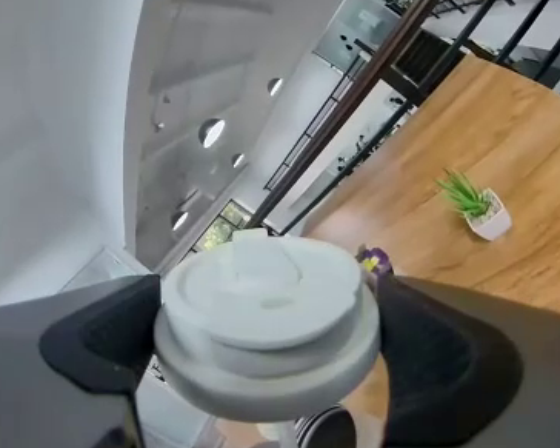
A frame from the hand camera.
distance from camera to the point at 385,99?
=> 4.340 metres
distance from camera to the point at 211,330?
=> 0.063 metres
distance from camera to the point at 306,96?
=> 5.071 metres
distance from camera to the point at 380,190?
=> 0.680 metres
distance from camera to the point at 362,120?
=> 4.766 metres
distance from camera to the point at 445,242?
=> 0.361 metres
